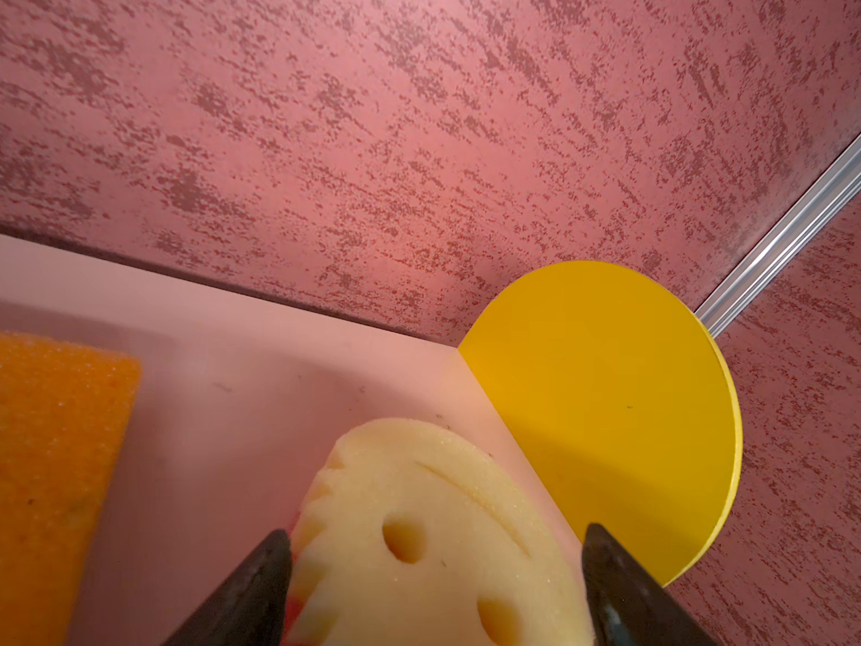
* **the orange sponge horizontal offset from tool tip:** Left: 11 cm
